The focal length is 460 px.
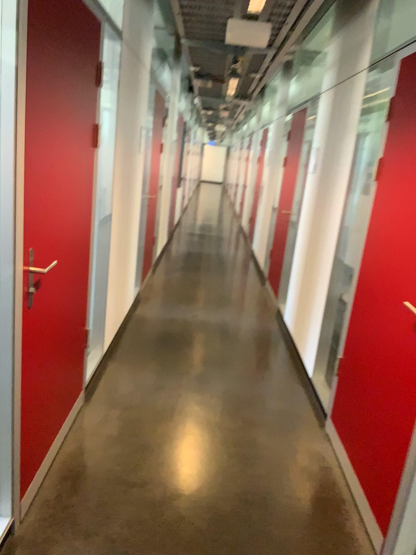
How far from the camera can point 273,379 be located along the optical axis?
339cm

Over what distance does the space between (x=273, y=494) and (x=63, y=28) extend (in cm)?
218

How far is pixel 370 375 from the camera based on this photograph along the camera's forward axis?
7.38 feet

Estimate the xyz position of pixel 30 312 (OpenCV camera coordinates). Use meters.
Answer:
(-0.66, 0.15, 1.73)

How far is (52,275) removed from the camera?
1.94 metres

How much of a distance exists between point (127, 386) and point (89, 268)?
0.92 meters

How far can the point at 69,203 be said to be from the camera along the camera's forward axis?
2006 mm

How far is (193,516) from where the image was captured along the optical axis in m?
2.03

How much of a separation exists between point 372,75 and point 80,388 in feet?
8.23

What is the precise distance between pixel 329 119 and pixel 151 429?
108 inches

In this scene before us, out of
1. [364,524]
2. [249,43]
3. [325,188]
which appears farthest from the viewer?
[325,188]

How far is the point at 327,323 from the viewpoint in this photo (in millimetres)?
3209

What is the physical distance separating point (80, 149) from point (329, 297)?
1.94 m

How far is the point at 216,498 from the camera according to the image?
2.14m

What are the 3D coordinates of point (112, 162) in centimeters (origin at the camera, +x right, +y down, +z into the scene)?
(-58, -67, 286)

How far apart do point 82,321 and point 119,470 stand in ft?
2.54

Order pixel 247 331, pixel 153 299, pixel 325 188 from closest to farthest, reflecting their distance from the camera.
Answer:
pixel 325 188 < pixel 247 331 < pixel 153 299

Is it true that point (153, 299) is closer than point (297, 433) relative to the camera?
No

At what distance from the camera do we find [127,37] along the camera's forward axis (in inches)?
117

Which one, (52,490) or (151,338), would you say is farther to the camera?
(151,338)

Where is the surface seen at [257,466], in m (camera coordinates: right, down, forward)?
(0.26, 1.01, 2.40)

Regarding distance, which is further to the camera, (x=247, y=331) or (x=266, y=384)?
(x=247, y=331)

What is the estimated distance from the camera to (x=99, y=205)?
8.45 feet
